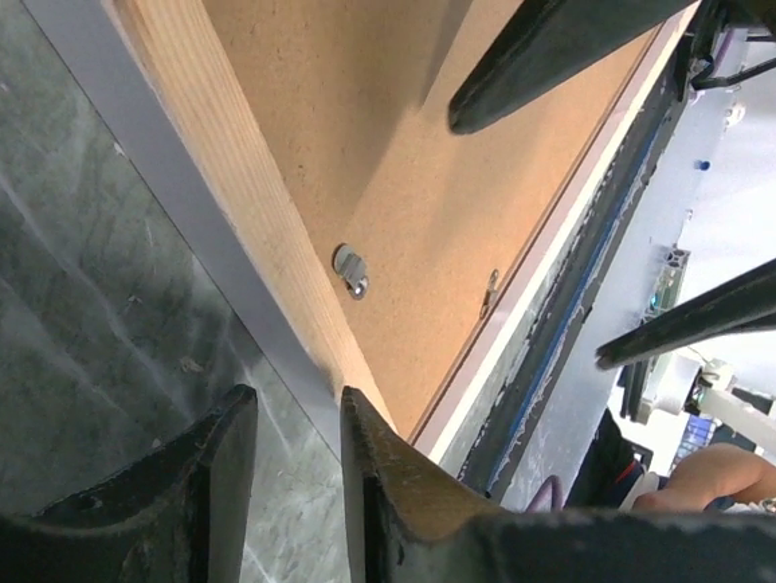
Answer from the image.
**Depth estimate for the brown backing board at (x=352, y=67), please.**
Looks like 13.1 cm.

**does the gripper's pointing line pass within 3 cm of the brown backing board at (x=352, y=67)**
No

